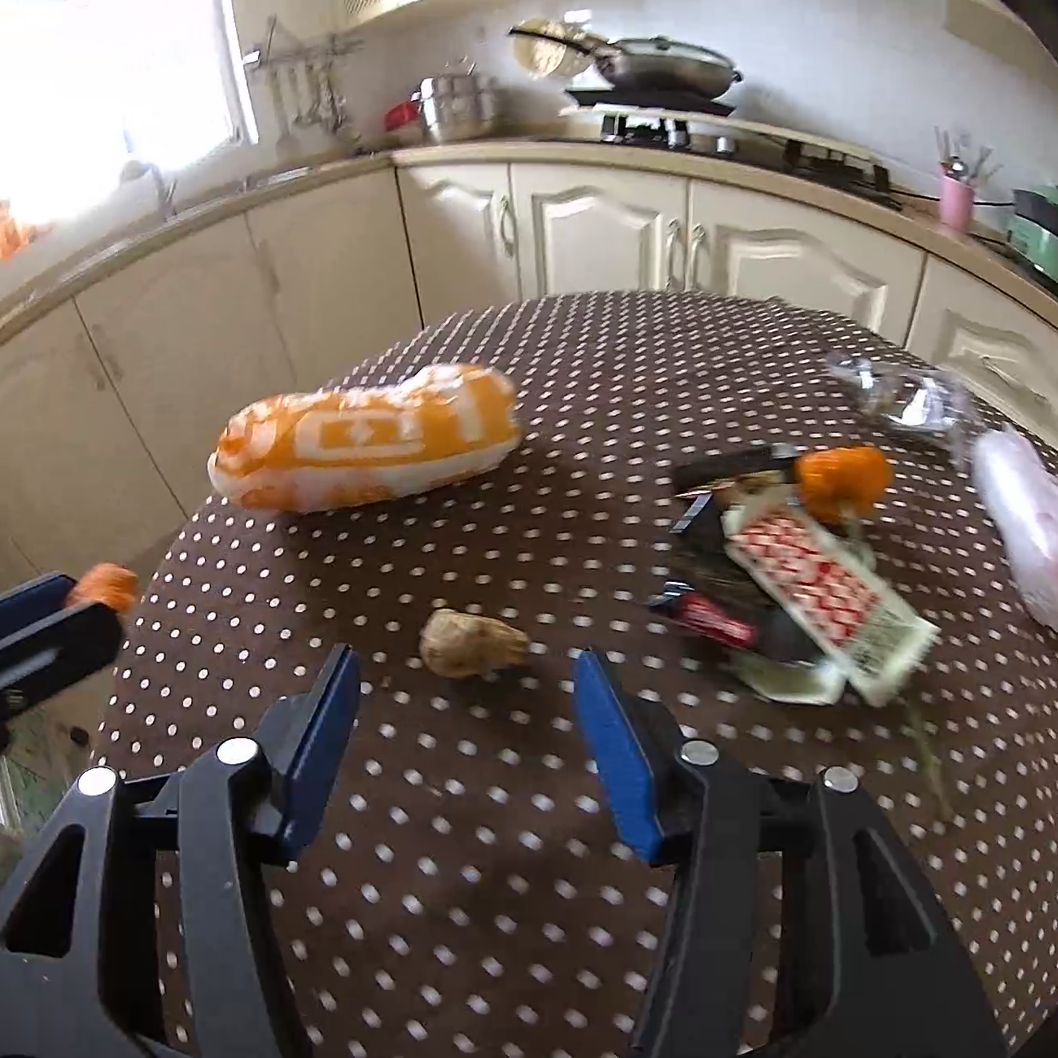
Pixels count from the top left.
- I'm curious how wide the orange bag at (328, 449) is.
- 4.2 cm
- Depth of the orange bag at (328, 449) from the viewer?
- 17.1 cm
